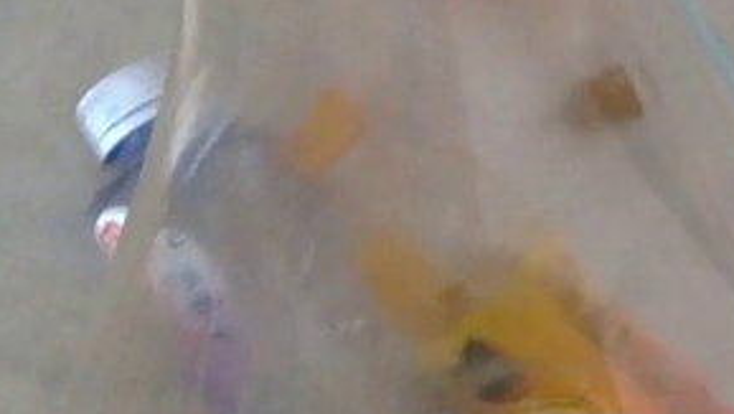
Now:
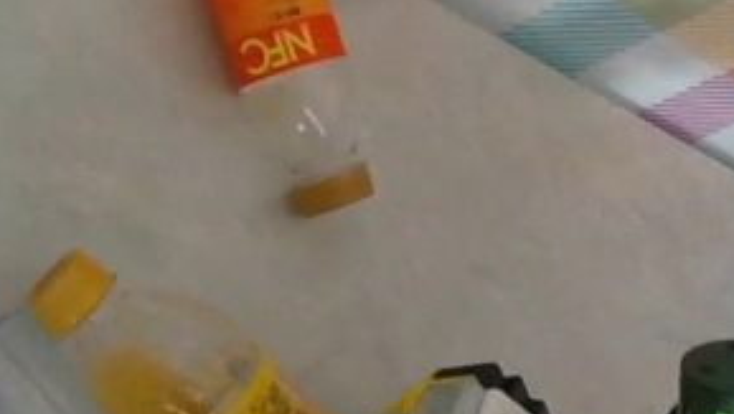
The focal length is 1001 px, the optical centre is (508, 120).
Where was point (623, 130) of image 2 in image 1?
out of view
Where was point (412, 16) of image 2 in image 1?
out of view
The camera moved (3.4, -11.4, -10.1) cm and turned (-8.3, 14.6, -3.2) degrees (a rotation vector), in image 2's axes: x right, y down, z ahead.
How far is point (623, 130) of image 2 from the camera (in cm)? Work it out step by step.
Match in image 1: out of view, so can't triangulate
Estimated depth ~ 81.3 cm
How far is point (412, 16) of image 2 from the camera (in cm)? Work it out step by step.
Match in image 1: out of view, so can't triangulate
Estimated depth ~ 65.6 cm
